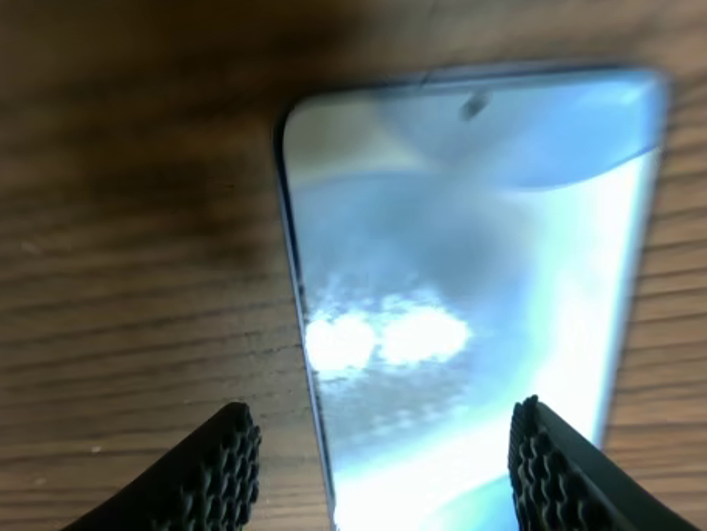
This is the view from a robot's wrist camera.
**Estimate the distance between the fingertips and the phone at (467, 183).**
That's about 2.1 in.

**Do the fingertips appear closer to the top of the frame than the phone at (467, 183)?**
No.

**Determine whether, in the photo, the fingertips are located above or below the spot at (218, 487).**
In the photo, the fingertips are above the spot at (218, 487).

